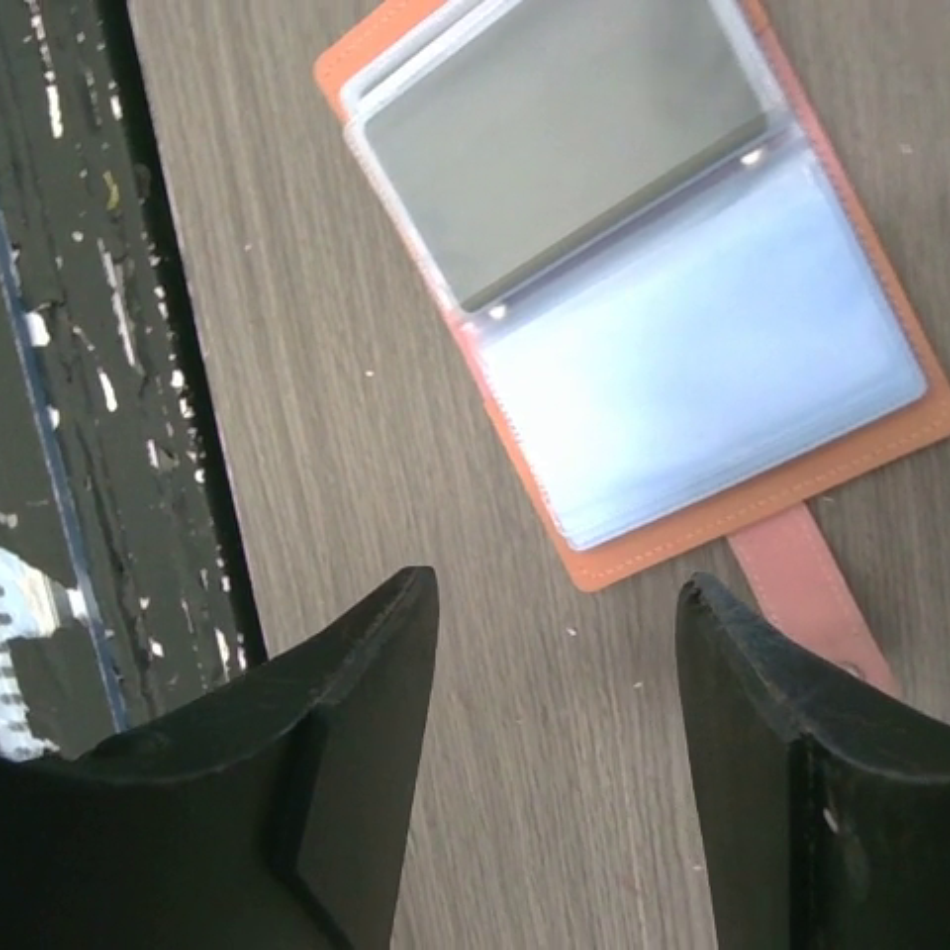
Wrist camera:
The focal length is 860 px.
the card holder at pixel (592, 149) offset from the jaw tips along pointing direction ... 104 mm
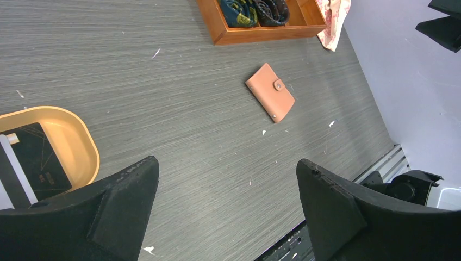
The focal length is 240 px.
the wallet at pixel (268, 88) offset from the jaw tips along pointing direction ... 289 mm
